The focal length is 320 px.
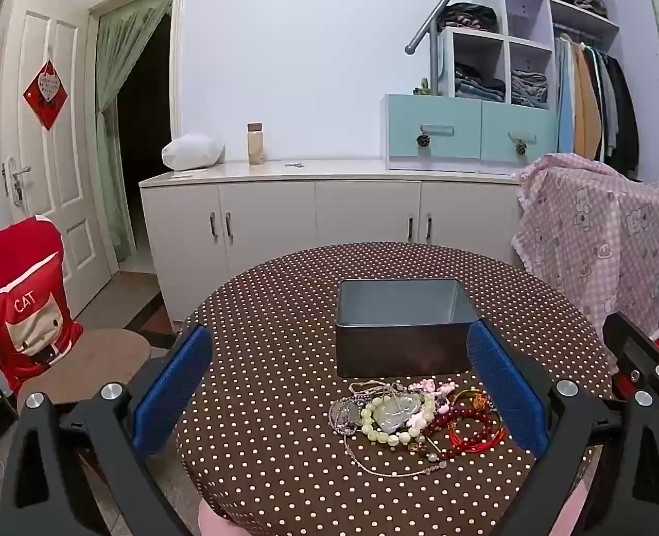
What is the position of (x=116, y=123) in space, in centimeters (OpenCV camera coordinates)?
(-170.0, -107.6, 190.2)

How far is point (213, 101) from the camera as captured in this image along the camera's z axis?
55.33 inches

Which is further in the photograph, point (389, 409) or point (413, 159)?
point (413, 159)

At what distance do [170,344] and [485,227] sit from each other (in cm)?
148.4

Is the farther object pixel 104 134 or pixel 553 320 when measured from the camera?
pixel 104 134

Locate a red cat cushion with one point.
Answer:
[15, 307]

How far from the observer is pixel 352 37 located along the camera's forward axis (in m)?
1.22

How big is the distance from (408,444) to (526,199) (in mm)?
1087

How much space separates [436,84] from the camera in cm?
102.5

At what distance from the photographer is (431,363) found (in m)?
0.30

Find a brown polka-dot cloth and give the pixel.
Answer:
[288,483]

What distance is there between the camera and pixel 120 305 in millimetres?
1652

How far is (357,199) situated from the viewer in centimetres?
109.4

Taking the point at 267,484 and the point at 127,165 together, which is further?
the point at 127,165

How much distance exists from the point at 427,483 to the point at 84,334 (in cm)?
98.9

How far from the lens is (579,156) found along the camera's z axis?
905 millimetres

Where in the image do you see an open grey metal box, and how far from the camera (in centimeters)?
(403, 325), 28.3 centimeters

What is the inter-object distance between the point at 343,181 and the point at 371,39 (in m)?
0.80

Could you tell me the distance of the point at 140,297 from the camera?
1.77 m

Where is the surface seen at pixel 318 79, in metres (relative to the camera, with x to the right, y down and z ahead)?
(-0.059, -0.889, 1.325)
